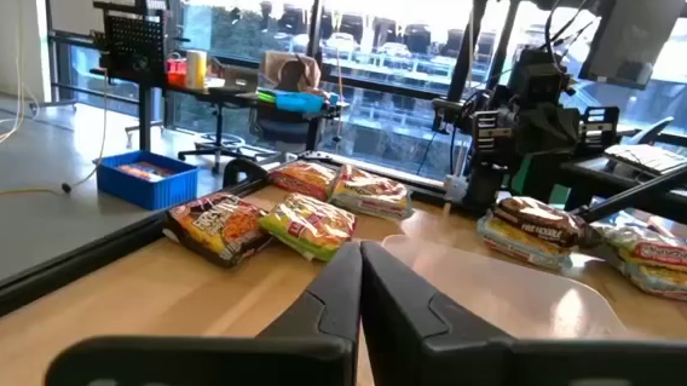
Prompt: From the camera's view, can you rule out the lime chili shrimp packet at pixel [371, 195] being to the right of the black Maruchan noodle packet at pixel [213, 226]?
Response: no

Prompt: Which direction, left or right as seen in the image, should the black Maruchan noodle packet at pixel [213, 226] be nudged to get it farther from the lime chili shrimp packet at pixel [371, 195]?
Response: left

